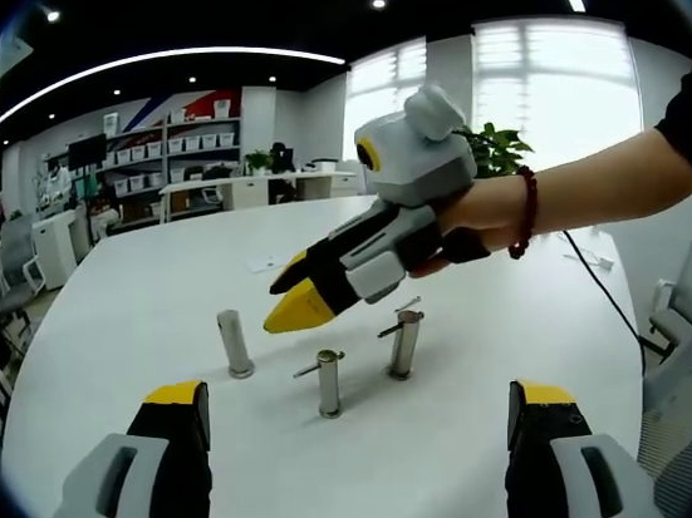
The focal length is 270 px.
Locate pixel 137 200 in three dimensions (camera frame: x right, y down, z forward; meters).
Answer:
(-3.920, -1.148, 3.771)

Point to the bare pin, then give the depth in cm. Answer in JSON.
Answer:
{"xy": [232, 343], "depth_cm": 20.6}

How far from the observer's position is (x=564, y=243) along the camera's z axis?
28.65 inches

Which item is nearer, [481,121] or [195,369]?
[195,369]

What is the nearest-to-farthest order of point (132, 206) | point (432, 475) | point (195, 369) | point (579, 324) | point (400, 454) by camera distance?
point (432, 475), point (400, 454), point (195, 369), point (579, 324), point (132, 206)

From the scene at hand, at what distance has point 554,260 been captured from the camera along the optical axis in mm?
561

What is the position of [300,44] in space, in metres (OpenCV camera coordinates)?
(-0.798, -3.676, 3.394)

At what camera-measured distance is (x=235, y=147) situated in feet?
15.25

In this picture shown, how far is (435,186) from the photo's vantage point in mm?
159

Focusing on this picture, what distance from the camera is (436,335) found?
288mm

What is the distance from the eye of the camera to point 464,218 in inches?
6.56

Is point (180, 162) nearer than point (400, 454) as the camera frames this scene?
No

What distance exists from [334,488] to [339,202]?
1.09 metres

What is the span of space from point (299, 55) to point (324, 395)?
468.0 cm

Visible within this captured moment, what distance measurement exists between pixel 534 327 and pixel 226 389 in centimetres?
37.9

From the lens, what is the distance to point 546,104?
62.76 inches

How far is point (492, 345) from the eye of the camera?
26.5 centimetres

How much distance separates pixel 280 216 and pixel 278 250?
0.34m
